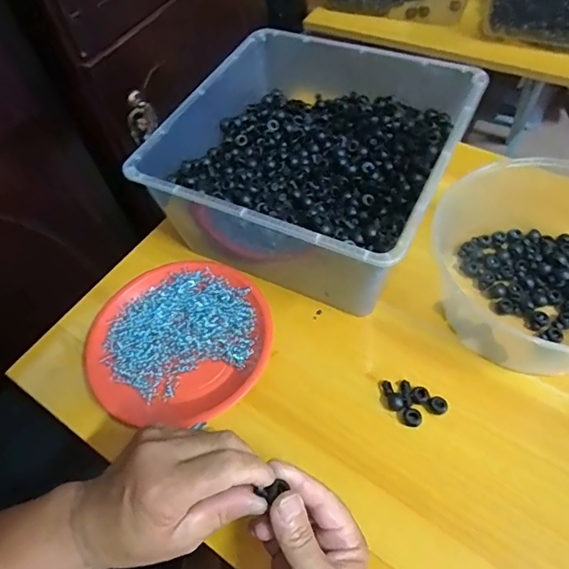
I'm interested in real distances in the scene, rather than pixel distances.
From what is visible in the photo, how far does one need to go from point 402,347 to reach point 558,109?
1400mm

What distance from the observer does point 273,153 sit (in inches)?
23.64

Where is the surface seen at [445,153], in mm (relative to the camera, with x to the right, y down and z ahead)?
(159, -130, 458)

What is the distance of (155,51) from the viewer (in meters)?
0.63

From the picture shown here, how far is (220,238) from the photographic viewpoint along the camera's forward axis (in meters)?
0.53

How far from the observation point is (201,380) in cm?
48.8

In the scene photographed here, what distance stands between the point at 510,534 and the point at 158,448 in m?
0.31

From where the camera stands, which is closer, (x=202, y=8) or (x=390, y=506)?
(x=390, y=506)

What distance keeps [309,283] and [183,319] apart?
0.491 feet

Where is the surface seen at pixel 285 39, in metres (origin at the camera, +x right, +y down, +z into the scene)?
(0.002, -0.326, 0.616)

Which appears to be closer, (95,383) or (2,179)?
(95,383)

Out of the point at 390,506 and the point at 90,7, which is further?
the point at 90,7

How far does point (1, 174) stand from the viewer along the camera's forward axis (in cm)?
53.2

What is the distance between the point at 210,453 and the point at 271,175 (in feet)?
1.24

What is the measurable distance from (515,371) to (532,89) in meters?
0.90

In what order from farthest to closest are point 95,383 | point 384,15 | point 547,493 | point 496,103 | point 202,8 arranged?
point 496,103, point 384,15, point 202,8, point 95,383, point 547,493

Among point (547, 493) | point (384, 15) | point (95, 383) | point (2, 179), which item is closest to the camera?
point (547, 493)

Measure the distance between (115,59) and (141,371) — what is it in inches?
15.30

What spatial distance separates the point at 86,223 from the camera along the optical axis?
72.8cm

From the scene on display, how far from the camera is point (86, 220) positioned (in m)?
0.72

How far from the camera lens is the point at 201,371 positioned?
0.49m

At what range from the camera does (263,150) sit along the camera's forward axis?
0.60m

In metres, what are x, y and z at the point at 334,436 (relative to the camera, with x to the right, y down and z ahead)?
(0.048, 0.146, 0.445)
